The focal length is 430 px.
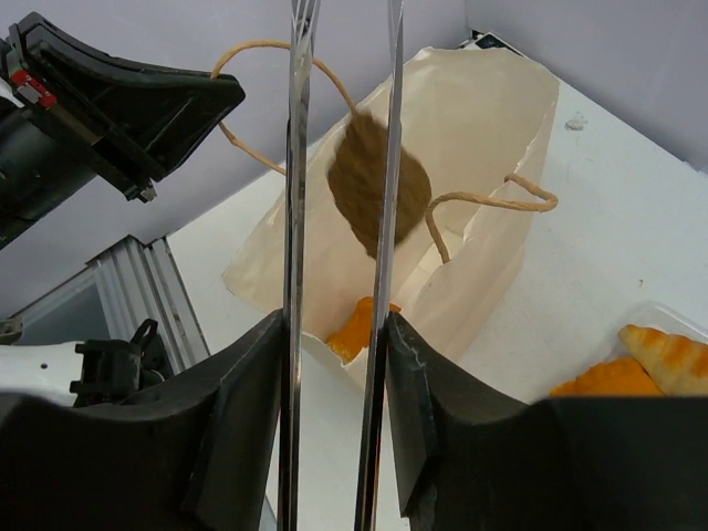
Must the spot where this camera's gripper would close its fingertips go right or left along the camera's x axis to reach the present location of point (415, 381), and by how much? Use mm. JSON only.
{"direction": "right", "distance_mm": 18}

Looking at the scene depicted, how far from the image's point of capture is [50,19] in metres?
0.505

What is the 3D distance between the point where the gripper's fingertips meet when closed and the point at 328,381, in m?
0.448

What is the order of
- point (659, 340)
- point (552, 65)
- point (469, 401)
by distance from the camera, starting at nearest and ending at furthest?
point (469, 401), point (659, 340), point (552, 65)

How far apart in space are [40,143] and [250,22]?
18.76 inches

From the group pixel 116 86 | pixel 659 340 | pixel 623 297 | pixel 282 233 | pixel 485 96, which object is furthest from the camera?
pixel 623 297

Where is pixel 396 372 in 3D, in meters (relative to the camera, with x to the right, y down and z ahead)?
(0.010, 0.024, 0.104)

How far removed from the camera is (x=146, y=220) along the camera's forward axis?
2.567ft

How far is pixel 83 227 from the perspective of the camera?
72.9 cm

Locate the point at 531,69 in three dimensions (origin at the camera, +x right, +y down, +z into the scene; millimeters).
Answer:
(133, -152, 321)

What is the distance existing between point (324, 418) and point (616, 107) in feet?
2.025

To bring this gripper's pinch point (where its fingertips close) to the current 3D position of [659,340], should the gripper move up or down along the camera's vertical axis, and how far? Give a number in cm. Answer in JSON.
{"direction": "down", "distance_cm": 5.5}

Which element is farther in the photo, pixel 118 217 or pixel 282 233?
pixel 118 217

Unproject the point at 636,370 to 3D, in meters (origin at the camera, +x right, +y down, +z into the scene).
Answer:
(0.295, 0.103, 0.448)

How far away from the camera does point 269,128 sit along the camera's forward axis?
0.767 meters

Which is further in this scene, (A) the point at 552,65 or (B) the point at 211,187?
(B) the point at 211,187

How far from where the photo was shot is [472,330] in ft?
1.688

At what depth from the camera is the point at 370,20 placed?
71.5 cm

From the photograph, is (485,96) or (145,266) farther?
(145,266)

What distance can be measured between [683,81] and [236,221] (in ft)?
2.186

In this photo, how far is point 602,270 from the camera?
0.547 metres

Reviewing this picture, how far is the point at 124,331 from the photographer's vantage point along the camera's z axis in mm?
712

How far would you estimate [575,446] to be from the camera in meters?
0.032

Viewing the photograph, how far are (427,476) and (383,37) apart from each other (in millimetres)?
816

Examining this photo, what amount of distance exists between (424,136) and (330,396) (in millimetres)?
344

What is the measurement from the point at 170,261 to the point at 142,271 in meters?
0.056

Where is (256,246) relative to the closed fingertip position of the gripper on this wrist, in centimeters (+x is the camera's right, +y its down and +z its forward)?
(-6.7, -3.6, 17.5)
